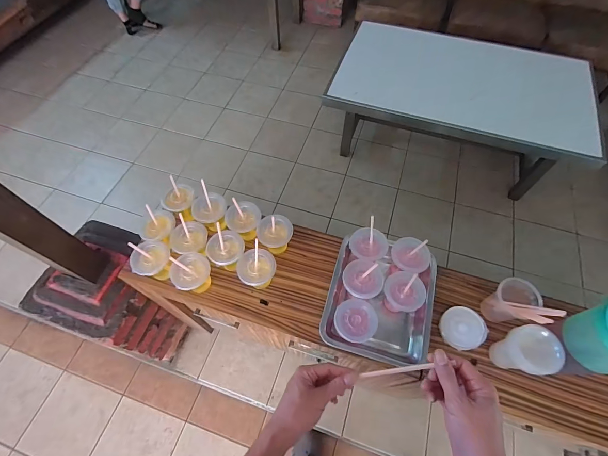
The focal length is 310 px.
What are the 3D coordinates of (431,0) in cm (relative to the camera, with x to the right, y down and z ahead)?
(75.4, -134.3, 182.2)

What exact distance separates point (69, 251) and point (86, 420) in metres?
0.891

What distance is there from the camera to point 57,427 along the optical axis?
4.025 feet

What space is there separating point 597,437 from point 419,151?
4.693 ft

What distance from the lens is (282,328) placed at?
0.756 meters

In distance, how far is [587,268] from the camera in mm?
1434

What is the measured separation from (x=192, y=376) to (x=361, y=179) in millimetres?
1238

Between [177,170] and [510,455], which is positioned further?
[177,170]

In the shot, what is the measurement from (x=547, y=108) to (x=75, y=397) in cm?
230.6

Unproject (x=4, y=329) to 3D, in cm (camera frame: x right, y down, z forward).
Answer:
(-136.6, 46.6, 141.0)

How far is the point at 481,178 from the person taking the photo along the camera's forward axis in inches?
65.11

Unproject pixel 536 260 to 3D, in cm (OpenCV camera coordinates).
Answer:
(116.3, 16.4, 154.7)

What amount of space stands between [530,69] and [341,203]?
988 millimetres

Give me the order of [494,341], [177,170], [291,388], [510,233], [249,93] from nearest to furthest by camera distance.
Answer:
1. [291,388]
2. [494,341]
3. [510,233]
4. [177,170]
5. [249,93]

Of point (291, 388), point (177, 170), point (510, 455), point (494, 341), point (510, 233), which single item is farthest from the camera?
point (177, 170)

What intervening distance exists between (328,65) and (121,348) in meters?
2.012

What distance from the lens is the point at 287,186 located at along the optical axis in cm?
168.0

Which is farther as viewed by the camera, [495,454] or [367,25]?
[367,25]

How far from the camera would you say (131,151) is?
1869mm

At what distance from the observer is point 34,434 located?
1.210 meters

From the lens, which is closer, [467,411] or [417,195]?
[467,411]

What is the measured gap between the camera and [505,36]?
1.683 meters

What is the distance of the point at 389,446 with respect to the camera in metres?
1.147
